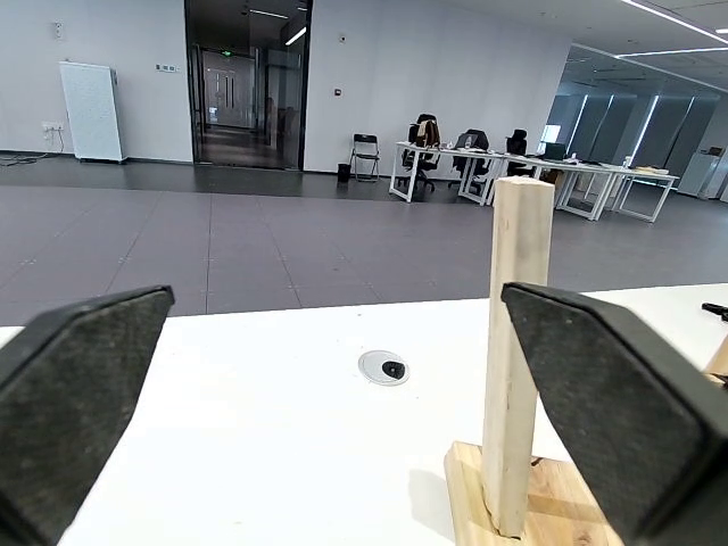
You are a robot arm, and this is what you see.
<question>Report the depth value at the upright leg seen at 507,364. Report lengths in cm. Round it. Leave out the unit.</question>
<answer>20</answer>
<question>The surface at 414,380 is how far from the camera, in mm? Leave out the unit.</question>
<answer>382</answer>
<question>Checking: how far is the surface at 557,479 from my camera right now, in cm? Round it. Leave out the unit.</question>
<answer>26</answer>
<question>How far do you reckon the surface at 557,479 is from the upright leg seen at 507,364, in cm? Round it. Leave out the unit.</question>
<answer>13</answer>
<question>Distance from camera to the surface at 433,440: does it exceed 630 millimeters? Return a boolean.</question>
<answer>False</answer>
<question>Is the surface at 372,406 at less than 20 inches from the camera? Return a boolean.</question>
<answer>True</answer>
